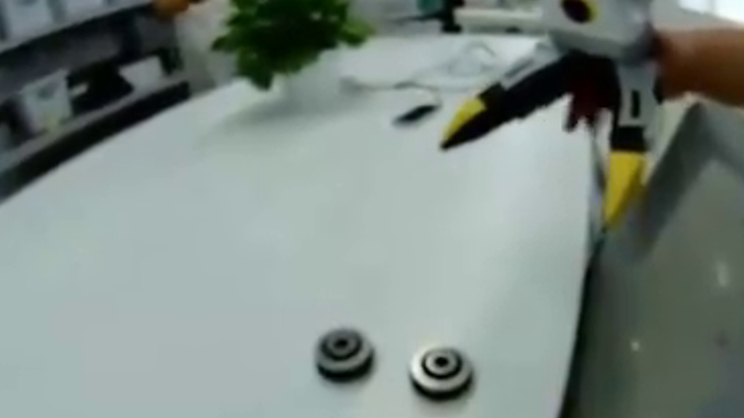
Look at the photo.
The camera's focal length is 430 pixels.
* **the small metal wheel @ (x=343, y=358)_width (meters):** 0.041
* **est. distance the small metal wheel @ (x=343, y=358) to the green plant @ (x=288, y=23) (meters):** 0.732
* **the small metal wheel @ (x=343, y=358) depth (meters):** 0.301
